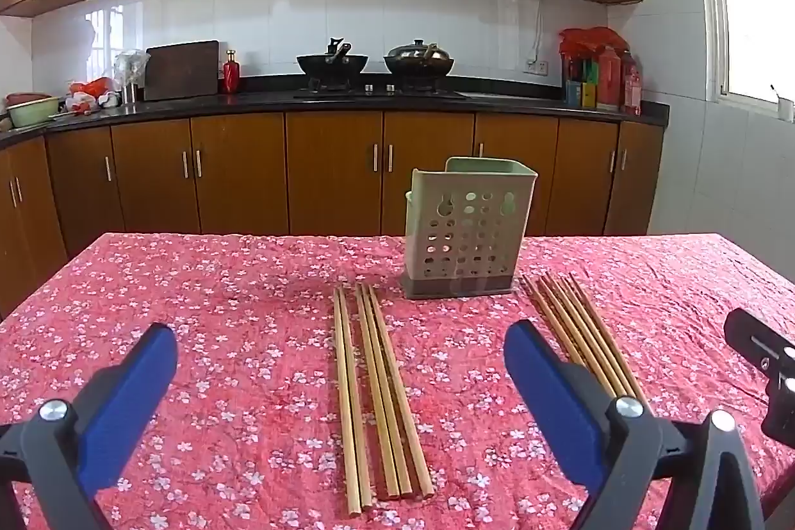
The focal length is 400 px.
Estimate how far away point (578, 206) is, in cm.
164.5
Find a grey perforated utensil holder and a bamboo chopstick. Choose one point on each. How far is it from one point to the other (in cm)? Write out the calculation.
Grey perforated utensil holder: pixel (467, 213), depth ≈ 38.3 cm
Bamboo chopstick: pixel (378, 314), depth ≈ 38.2 cm
Difference in the image plane ≈ 13.5 cm
Depth difference = 38.3 − 38.2 = 0.1 cm
Distance = √(difference in the image plane² + depth difference²) = √(13.5² + 0.1²) = 13.5 cm
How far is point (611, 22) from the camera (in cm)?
180.8
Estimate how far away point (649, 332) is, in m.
0.319
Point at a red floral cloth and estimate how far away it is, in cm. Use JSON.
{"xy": [229, 500], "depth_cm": 18.8}
